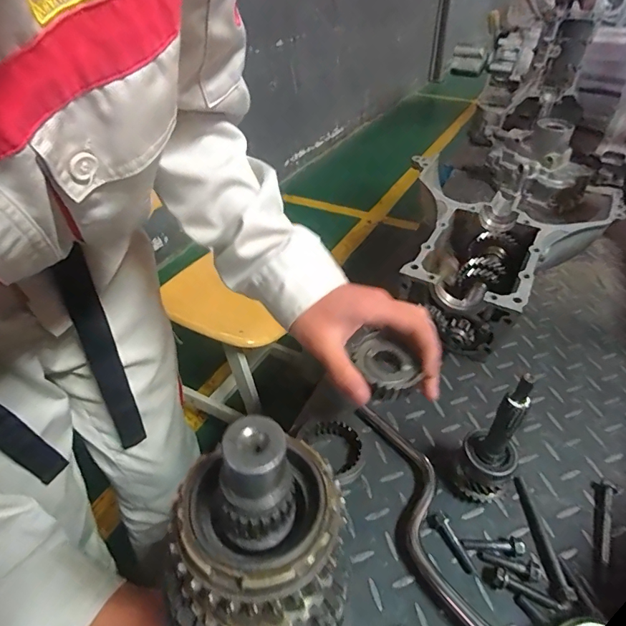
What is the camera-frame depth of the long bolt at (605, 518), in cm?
37.4
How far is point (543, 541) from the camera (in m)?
0.36
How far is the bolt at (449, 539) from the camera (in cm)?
35.7
